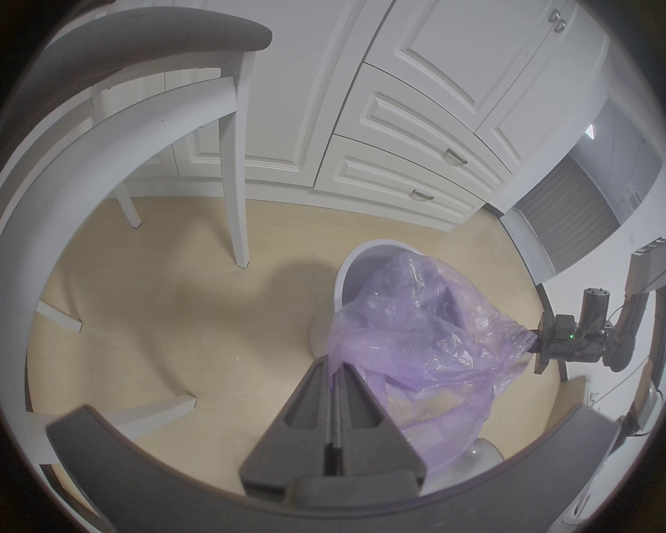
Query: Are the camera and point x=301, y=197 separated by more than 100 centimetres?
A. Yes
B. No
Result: B. No
